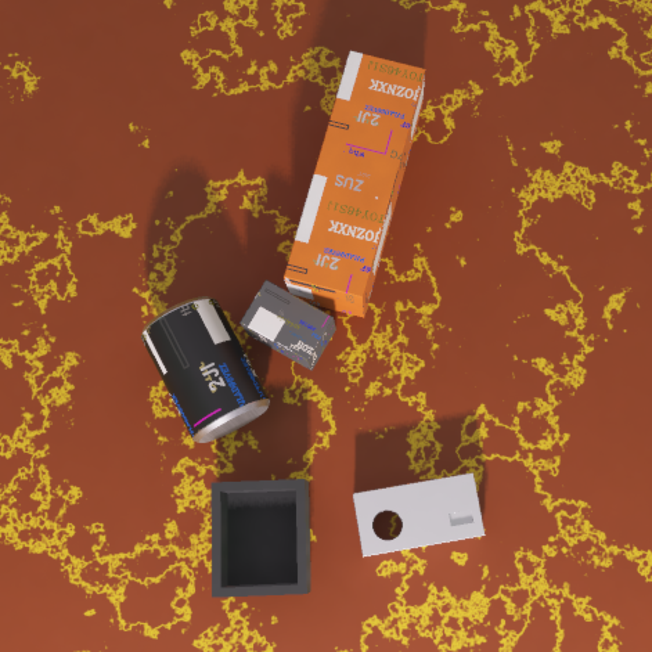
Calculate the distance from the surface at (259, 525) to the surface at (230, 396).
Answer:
About 5 inches.
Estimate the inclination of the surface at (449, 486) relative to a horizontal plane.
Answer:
About 0°.
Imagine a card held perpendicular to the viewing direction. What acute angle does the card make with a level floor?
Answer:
About 12°.
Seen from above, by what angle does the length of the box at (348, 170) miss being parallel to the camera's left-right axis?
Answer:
About 75°.
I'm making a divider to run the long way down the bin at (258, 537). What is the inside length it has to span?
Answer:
About 3 inches.
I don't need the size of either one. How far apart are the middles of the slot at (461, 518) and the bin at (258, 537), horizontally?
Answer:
About 7 inches.
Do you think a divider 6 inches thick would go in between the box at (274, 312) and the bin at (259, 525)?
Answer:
Nope.
